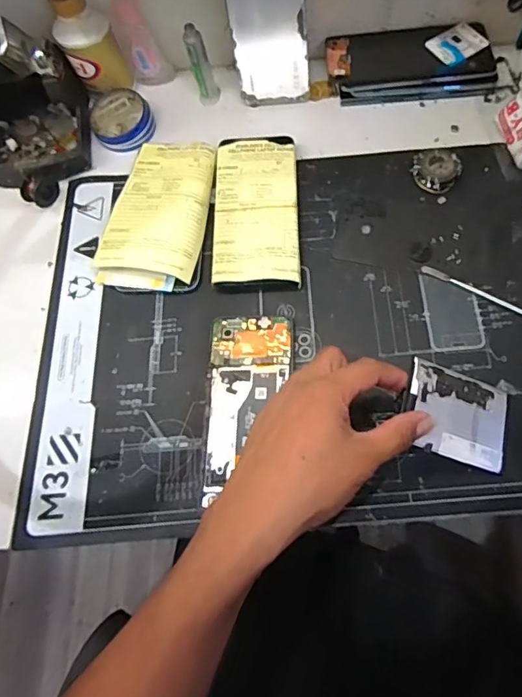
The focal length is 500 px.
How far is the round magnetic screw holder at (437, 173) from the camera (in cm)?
49.5
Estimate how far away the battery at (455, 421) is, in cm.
38.1
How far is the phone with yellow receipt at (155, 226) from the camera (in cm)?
48.5
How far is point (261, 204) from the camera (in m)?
0.474
